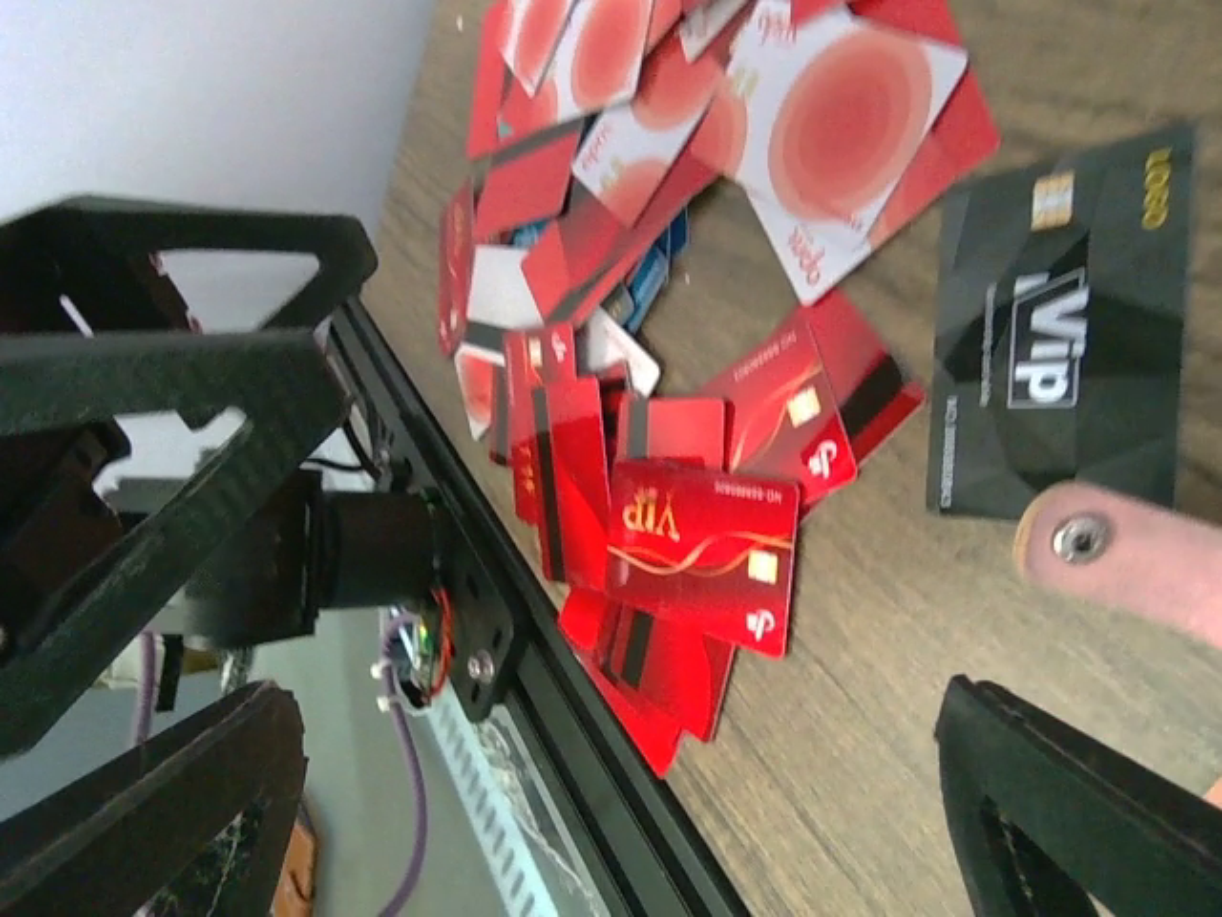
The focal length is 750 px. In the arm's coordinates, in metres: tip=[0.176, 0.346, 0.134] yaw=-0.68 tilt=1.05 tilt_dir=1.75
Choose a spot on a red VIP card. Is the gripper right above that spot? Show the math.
Red VIP card: pixel (697, 539)
Spot straight below the gripper: (1047, 666)
Gap right in the picture ≈ -0.107 m
Gap up in the picture ≈ 0.033 m
Picture right, in the arm's axes = (cos(yaw), sin(yaw)) = (cos(-0.68), sin(-0.68)) = (0.778, -0.629)
Picture up, in the arm's axes = (-sin(yaw), cos(yaw)) = (0.629, 0.778)
Move = gap right * picture right + gap up * picture up = -0.107 * (0.778, -0.629) + 0.033 * (0.629, 0.778) = (-0.062, 0.093) m
New position = tip + move = (0.176, 0.346) + (-0.062, 0.093) = (0.114, 0.439) m
Distance to move = sqrt((-0.062)^2 + 0.093^2) = 0.112 m
Lined up (within 0.02 m)? 0.112 >= 0.02, so no
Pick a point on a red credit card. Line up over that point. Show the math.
Red credit card: pixel (569, 447)
Spot straight below the gripper: (1047, 666)
Gap right in the picture ≈ -0.175 m
Gap up in the picture ≈ 0.073 m
Picture right, in the arm's axes = (cos(yaw), sin(yaw)) = (cos(-0.68), sin(-0.68)) = (0.778, -0.629)
Picture up, in the arm's axes = (-sin(yaw), cos(yaw)) = (0.629, 0.778)
Move = gap right * picture right + gap up * picture up = -0.175 * (0.778, -0.629) + 0.073 * (0.629, 0.778) = (-0.090, 0.167) m
New position = tip + move = (0.176, 0.346) + (-0.090, 0.167) = (0.086, 0.513) m
Distance to move = sqrt((-0.090)^2 + 0.167^2) = 0.190 m
Lined up before the move (within 0.02 m)? 0.190 >= 0.02, so no
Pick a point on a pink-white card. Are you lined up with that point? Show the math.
Pink-white card: pixel (825, 109)
Spot straight below the gripper: (1047, 666)
Gap right in the picture ≈ -0.044 m
Gap up in the picture ≈ 0.158 m
Picture right, in the arm's axes = (cos(yaw), sin(yaw)) = (cos(-0.68), sin(-0.68)) = (0.778, -0.629)
Picture up, in the arm's axes = (-sin(yaw), cos(yaw)) = (0.629, 0.778)
Move = gap right * picture right + gap up * picture up = -0.044 * (0.778, -0.629) + 0.158 * (0.629, 0.778) = (0.065, 0.151) m
New position = tip + move = (0.176, 0.346) + (0.065, 0.151) = (0.241, 0.497) m
Distance to move = sqrt(0.065^2 + 0.151^2) = 0.164 m
Lined up (within 0.02 m)? 0.164 >= 0.02, so no
